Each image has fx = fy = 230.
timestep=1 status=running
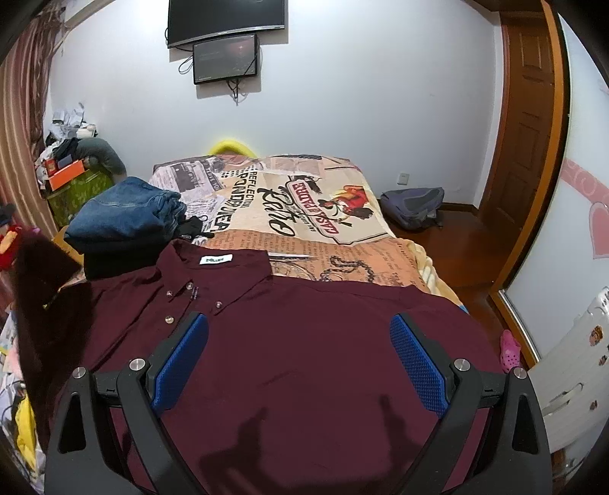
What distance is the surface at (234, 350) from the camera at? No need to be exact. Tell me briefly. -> It's about 25 cm away.
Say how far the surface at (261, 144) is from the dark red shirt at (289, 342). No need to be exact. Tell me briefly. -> Roughly 140 cm.
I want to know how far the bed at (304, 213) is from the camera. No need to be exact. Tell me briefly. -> The bed at (304, 213) sits about 59 cm away.
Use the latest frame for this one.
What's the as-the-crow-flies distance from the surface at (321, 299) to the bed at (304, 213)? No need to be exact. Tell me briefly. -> It's about 32 cm.
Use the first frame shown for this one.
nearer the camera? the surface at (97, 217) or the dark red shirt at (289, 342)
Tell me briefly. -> It looks like the dark red shirt at (289, 342) is nearer.
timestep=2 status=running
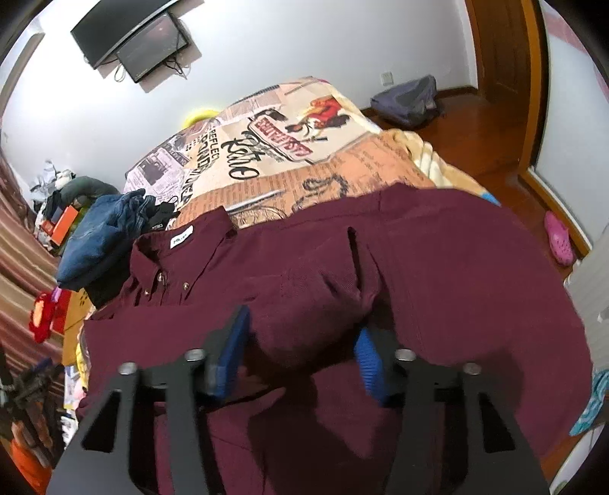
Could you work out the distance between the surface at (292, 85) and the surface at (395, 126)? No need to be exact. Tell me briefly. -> Somewhere around 87 cm.
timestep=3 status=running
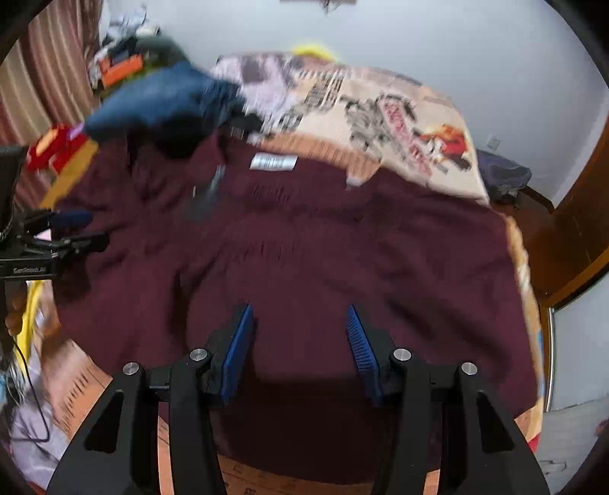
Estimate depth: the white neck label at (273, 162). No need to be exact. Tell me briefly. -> Roughly 29 cm from the viewpoint.
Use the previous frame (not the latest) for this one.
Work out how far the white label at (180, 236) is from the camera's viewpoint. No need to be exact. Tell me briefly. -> Around 34 cm.
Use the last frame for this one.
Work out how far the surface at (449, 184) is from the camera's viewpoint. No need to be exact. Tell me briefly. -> Around 36 cm.
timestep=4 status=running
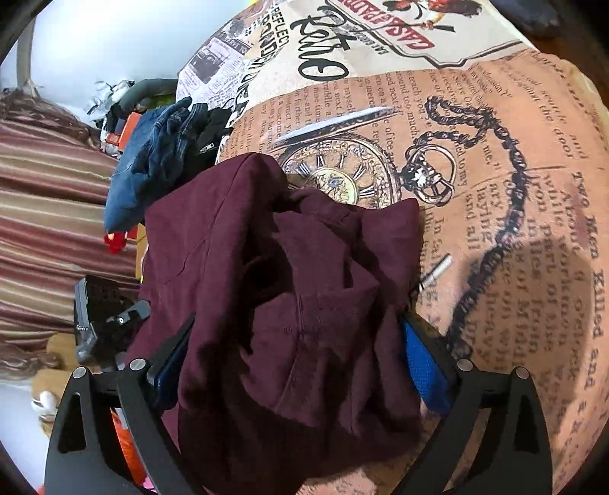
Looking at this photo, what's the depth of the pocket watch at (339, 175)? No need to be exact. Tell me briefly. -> About 18 cm from the camera.
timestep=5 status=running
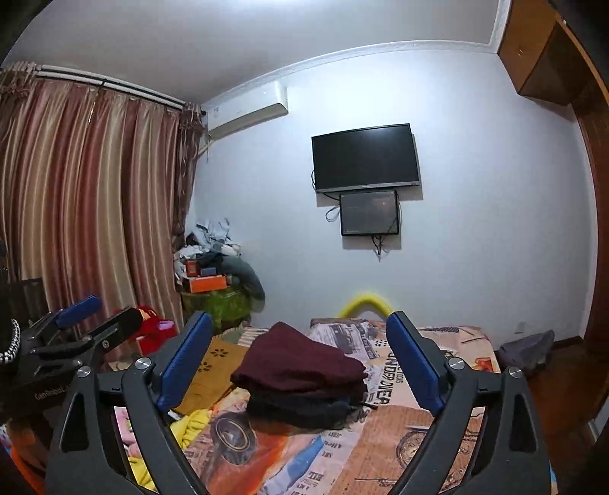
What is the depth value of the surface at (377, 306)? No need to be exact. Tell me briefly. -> 152 cm.
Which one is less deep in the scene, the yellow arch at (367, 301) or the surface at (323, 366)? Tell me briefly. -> I'd say the surface at (323, 366).
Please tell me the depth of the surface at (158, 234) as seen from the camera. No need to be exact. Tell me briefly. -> 166 cm from the camera.
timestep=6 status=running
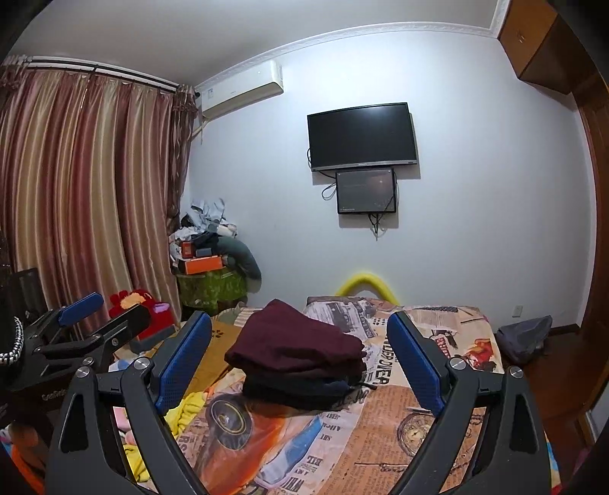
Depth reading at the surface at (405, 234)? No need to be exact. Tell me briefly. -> It's roughly 142 cm from the lens.
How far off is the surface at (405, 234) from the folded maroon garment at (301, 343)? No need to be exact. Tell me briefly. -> Approximately 123 cm.
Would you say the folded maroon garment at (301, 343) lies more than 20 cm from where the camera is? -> Yep.
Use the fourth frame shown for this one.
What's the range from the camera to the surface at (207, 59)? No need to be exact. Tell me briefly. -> Maybe 40 cm.
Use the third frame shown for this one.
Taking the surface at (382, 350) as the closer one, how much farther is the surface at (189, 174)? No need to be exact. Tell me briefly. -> Looks like 19 cm.
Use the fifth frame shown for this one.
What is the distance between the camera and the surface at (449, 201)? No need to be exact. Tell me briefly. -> Roughly 127 cm.
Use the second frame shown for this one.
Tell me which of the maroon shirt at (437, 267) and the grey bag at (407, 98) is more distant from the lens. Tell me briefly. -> The grey bag.
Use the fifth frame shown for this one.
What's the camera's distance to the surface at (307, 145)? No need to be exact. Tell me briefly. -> Close to 165 cm.
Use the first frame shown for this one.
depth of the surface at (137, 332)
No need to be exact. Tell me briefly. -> The camera is 26 cm from the surface at (137, 332).
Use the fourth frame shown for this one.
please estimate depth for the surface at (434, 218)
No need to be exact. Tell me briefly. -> 12 cm from the camera.
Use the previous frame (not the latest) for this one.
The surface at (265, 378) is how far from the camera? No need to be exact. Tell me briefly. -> Roughly 42 cm.
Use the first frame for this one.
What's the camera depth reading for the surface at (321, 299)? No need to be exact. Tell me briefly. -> I'd say 31 cm.
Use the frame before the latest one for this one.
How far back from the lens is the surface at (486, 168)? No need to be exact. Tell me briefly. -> Maybe 111 cm.
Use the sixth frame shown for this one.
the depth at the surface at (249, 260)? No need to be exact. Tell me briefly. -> It's roughly 179 cm from the lens.
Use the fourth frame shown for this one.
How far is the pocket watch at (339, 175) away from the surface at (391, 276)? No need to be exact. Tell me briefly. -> approx 10 cm
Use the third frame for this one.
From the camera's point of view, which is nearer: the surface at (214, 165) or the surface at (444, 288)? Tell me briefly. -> Going with the surface at (444, 288).
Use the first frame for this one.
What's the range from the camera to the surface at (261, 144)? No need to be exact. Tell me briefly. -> Roughly 138 cm.
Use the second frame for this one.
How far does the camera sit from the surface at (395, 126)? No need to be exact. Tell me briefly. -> 118 cm or so.
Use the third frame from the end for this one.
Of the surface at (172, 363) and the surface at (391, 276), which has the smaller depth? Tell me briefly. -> The surface at (172, 363), it seems.
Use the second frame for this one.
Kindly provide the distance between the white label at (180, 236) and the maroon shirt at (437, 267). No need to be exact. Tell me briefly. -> roughly 35 cm
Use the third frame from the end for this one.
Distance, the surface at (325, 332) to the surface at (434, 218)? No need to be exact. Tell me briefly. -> Just about 9 cm.
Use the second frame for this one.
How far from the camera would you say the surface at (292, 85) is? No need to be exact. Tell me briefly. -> Depth: 60 cm.
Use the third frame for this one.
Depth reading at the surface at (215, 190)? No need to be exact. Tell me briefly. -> 25 cm from the camera.
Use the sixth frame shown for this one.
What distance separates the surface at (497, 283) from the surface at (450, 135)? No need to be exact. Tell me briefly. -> Roughly 104 cm in a straight line.
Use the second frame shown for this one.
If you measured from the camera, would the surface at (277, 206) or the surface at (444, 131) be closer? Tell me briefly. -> It's the surface at (277, 206).
